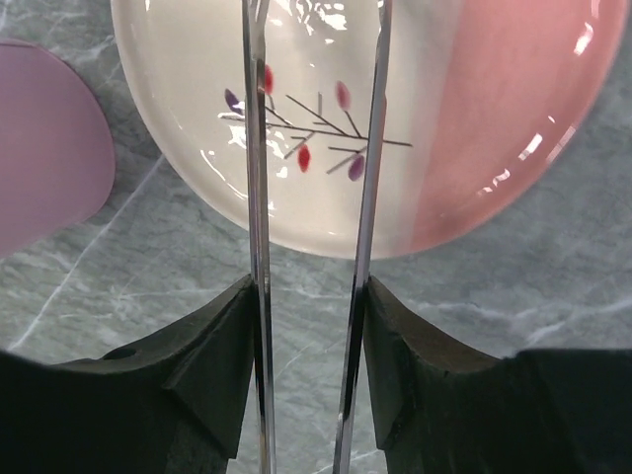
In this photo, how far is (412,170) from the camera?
0.601 feet

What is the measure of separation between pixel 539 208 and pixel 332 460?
22.6cm

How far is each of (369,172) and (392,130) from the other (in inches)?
0.87

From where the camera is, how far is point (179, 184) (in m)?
0.219

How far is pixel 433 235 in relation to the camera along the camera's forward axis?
0.623 feet

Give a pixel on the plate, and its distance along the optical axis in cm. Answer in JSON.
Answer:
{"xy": [463, 118], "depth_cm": 16.9}

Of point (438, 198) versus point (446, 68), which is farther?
point (438, 198)

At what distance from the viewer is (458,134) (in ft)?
0.565

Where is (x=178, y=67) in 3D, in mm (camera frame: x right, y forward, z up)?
(-69, 185, 80)

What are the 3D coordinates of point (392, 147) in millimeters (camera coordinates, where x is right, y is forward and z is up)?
(32, 181, 41)

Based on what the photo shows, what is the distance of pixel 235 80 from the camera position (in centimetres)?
18.3

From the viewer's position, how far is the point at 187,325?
0.095m

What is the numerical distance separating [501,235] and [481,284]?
0.097 ft

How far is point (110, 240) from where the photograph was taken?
0.244 metres

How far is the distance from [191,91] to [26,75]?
7.4 cm

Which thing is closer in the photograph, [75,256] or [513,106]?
[513,106]

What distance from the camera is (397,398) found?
0.244 ft

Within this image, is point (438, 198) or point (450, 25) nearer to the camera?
point (450, 25)
